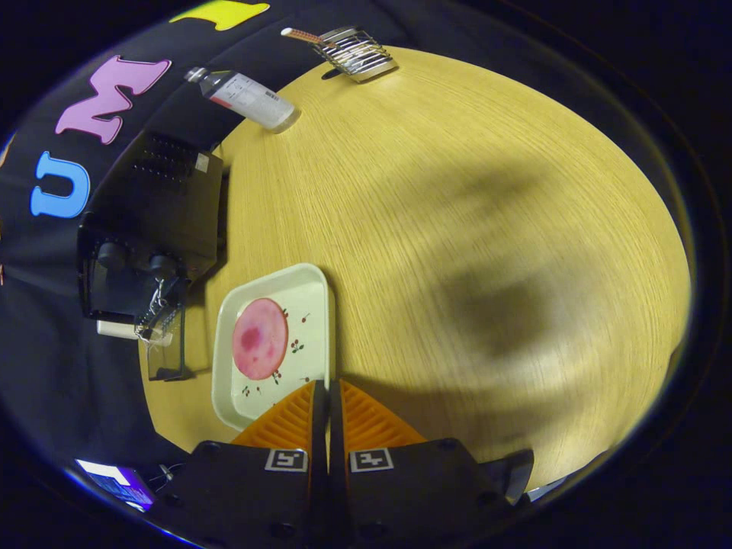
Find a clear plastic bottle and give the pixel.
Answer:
(244, 98)

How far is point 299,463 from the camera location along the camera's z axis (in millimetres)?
55

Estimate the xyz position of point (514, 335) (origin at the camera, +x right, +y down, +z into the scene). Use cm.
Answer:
(9.0, 4.0, 12.6)

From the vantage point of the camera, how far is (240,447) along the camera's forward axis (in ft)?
0.194

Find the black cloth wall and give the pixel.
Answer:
[46,366]

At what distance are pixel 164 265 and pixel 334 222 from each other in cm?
20.1

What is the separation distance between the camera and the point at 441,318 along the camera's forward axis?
0.498 feet

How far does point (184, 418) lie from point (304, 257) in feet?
1.415

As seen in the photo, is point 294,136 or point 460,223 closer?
point 460,223

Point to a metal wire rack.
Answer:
(357,52)

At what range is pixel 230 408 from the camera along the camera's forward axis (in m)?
0.200

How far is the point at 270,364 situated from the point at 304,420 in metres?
0.119

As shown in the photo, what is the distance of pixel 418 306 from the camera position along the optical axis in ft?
0.528

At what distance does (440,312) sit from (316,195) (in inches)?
6.60

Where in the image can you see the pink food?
(260, 338)

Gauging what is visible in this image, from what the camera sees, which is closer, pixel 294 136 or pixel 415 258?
pixel 415 258

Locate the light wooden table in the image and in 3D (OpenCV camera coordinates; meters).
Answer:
[442, 229], at (0.053, -0.035, 0.162)

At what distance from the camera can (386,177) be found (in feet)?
0.629

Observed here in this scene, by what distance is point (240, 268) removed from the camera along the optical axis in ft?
0.895

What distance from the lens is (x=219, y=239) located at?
0.969ft

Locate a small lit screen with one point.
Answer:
[116,480]

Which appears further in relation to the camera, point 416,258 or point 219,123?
point 219,123

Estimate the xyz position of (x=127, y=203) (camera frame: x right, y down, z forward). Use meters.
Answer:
(-0.257, -0.097, 0.170)
